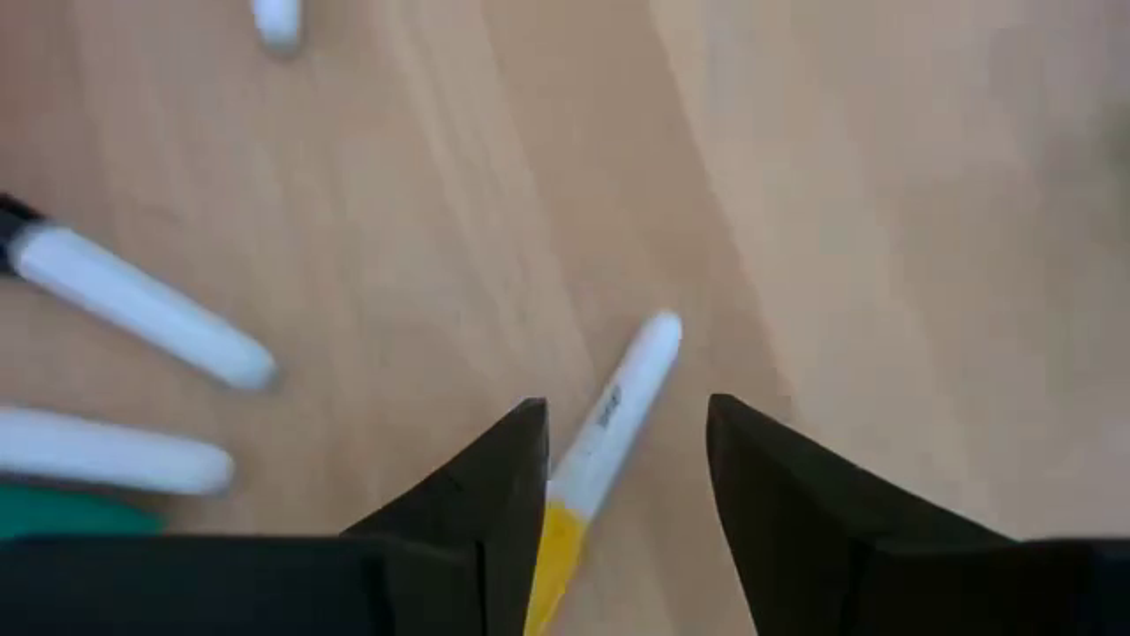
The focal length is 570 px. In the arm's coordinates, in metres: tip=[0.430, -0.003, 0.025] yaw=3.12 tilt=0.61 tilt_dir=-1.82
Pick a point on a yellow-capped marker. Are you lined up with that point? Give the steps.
Yellow-capped marker: at (601, 440)
Spot straight below the gripper: (596, 423)
Error right in the picture ≈ 0.001 m
Error up in the picture ≈ -0.004 m
Picture right, in the arm's axes = (cos(yaw), sin(yaw)) = (cos(3.12), sin(3.12)) = (-1.000, 0.022)
Picture up, in the arm's axes = (-sin(yaw), cos(yaw)) = (-0.022, -1.000)
Move = error right × picture right + error up × picture up = 0.001 × (-1.000, 0.022) + (-0.004) × (-0.022, -1.000) = (-0.001, 0.004) m
Target = tip + move = (0.430, -0.003) + (-0.001, 0.004) = (0.429, 0.001) m
Length of the move = √((-0.001)² + 0.004²) = 0.004 m
Lined up (within 0.02 m)? 0.004 < 0.02, so yes
